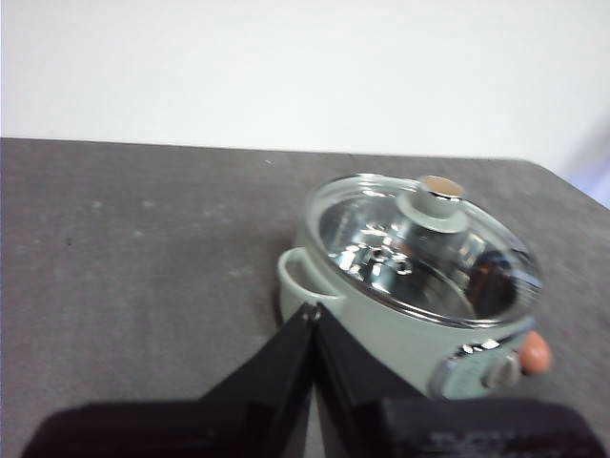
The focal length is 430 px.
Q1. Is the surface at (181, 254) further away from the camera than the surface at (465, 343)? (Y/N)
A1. Y

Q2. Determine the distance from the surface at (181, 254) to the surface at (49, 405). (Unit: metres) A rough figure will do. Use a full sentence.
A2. The surface at (49, 405) lies at a distance from the surface at (181, 254) of about 0.22 metres.

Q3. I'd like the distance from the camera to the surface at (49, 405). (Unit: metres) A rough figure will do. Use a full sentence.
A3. Judging by eye, the surface at (49, 405) is 0.35 metres from the camera.

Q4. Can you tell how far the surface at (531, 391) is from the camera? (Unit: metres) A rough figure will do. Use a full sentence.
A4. The camera sees the surface at (531, 391) at a depth of 0.48 metres.

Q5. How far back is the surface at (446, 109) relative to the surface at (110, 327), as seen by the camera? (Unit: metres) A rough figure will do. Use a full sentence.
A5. The extra depth of the surface at (446, 109) over the surface at (110, 327) is 0.54 metres.

